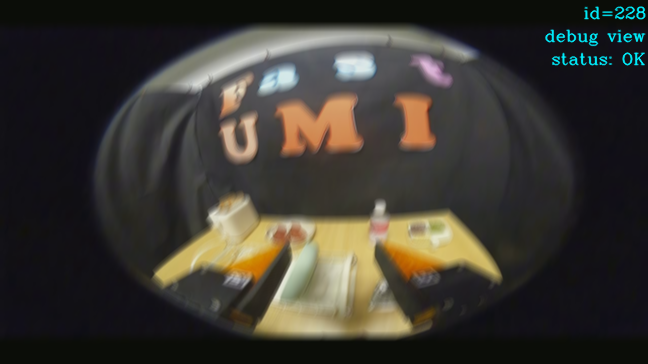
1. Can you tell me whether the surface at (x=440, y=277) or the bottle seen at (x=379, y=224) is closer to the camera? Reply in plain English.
The closer one is the surface at (x=440, y=277).
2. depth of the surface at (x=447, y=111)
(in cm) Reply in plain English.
Roughly 45.6 centimetres from the viewpoint.
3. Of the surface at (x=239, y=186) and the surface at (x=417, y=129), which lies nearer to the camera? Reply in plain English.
The nearer one is the surface at (x=417, y=129).
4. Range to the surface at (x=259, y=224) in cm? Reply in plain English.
72.2 centimetres.
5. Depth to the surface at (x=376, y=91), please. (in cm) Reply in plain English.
It's about 50.5 centimetres away.
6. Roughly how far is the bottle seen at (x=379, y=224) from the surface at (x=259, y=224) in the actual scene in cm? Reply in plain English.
Straight line: 54.9 centimetres.
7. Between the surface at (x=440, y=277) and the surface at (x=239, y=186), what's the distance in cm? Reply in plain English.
~90.5 centimetres
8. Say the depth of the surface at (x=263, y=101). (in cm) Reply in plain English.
About 60.3 centimetres from the camera.
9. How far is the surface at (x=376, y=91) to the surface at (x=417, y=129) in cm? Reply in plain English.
Approximately 22.0 centimetres.
